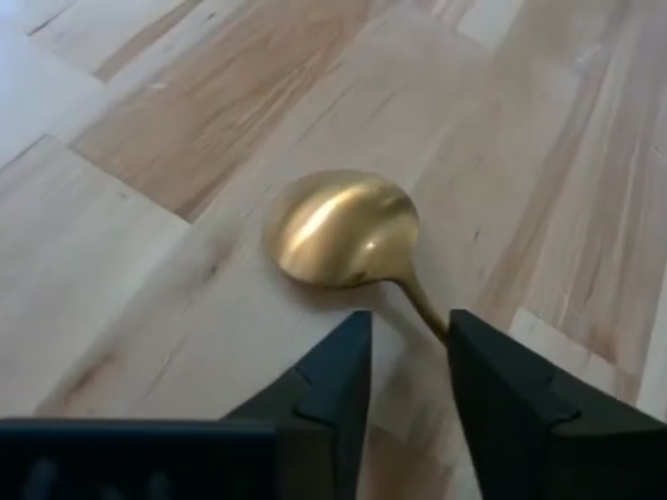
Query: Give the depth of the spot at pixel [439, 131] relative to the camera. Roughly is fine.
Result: 15 cm
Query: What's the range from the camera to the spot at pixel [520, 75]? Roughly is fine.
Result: 16 cm
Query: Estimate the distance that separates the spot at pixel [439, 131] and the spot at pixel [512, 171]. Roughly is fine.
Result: 3 cm
